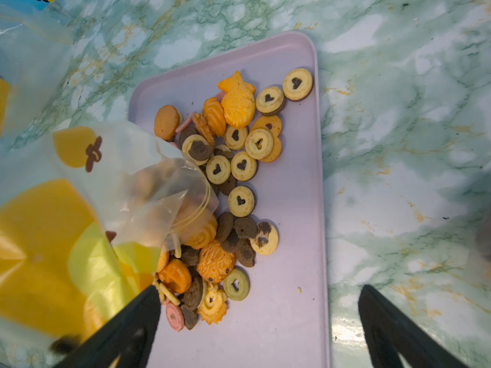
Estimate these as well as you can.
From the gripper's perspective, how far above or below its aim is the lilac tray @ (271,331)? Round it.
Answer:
5 in down
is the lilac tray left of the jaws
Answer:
no
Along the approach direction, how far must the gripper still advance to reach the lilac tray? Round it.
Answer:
2 in
